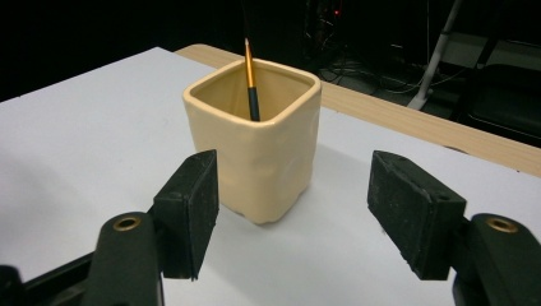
Query: The spot at x=421, y=288 closer than 14 in to the lens? Answer in JSON.
Result: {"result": true}
Query: Say which is nearer to the lens: the spot at x=373, y=94 or the spot at x=193, y=211. Answer in JSON.
Result: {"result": "spot at x=193, y=211"}
Query: i need the depth for the spot at x=306, y=87
(Unit: inches) Answer in JSON.
Result: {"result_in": 8.7}
Query: How much further away from here is the spot at x=363, y=151 than the spot at x=396, y=181 in inches? Answer in JSON.
Result: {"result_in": 9.0}
Query: What is the depth value of the spot at x=176, y=239 in inches? Answer in JSON.
Result: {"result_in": 2.8}
Query: I'm wondering how far the spot at x=176, y=239 is from the spot at x=193, y=211. (Unit: inches) Answer in JSON.
Result: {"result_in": 0.3}
